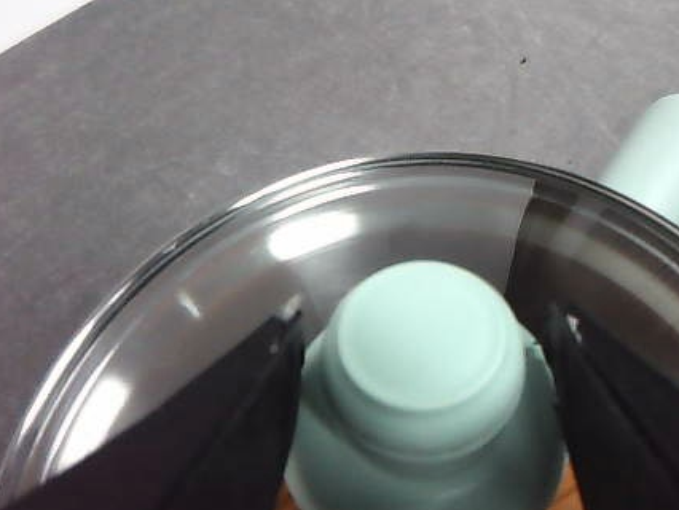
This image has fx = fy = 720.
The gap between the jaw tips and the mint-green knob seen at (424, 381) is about two centimetres.
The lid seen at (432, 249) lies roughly seven centimetres from the fingertips.
